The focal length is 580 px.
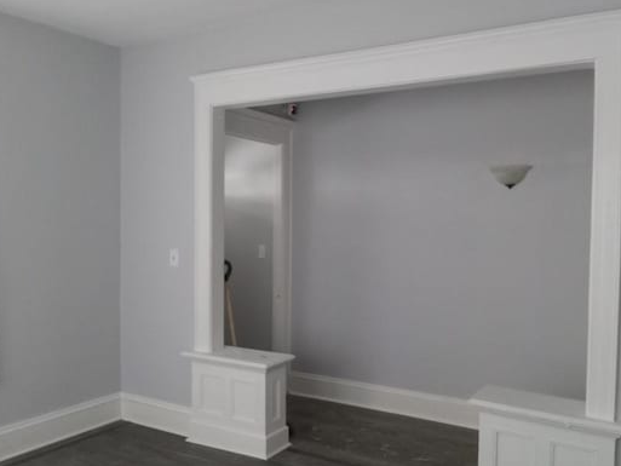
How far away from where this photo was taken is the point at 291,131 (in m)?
5.11

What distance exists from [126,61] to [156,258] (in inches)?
58.4

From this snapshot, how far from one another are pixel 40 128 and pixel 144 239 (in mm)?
1013

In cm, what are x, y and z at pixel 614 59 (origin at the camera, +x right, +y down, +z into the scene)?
(138, -78, 265)

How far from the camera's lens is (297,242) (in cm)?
514

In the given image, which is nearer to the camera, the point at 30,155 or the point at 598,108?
the point at 598,108

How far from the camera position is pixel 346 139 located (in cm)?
488

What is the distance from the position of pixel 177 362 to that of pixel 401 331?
175 centimetres

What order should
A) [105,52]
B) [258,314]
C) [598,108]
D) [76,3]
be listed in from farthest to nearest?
1. [258,314]
2. [105,52]
3. [76,3]
4. [598,108]

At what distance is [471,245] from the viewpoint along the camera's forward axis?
4.31 meters

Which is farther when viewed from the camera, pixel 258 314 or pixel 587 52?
pixel 258 314

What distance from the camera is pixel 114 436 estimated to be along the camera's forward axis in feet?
13.1

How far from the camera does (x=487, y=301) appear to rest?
426cm

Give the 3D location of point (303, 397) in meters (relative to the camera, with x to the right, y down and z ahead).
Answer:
(-0.06, 1.43, 5.00)

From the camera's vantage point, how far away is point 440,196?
4435mm

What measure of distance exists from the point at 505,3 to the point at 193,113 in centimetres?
211

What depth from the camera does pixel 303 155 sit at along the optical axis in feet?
16.7

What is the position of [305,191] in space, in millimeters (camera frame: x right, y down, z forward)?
(-42, -359, 5097)

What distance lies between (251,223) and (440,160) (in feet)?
6.11

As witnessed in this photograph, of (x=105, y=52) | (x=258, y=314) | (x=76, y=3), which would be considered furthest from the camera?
(x=258, y=314)

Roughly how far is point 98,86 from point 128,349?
1.94 m

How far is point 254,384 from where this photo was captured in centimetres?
371

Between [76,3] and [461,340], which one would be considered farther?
[461,340]
